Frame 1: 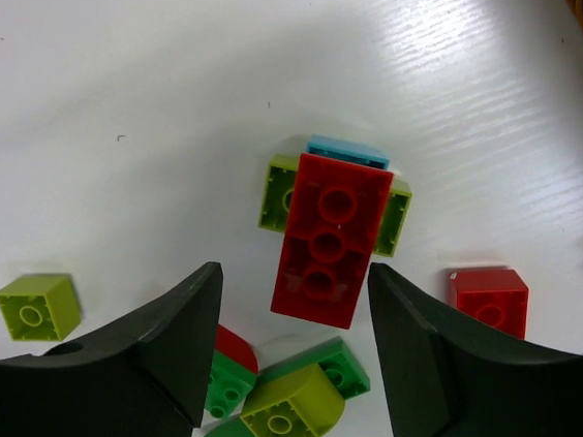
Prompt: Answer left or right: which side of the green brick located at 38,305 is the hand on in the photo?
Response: right

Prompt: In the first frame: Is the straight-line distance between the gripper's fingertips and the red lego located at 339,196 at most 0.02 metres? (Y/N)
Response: N

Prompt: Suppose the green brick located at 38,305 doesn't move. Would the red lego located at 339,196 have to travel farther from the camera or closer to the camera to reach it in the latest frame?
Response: farther

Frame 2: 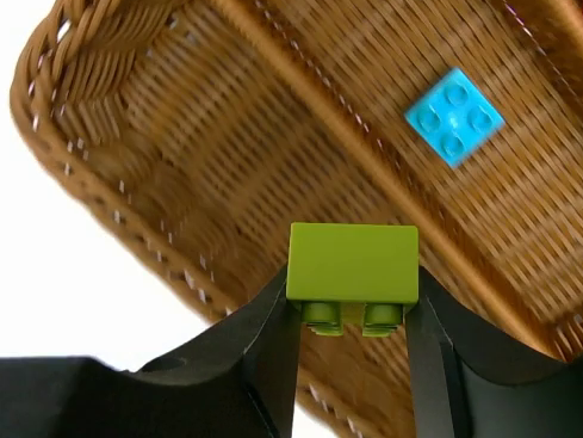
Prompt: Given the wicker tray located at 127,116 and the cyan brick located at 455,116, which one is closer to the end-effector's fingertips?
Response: the cyan brick

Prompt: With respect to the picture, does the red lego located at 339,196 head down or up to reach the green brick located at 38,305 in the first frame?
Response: down

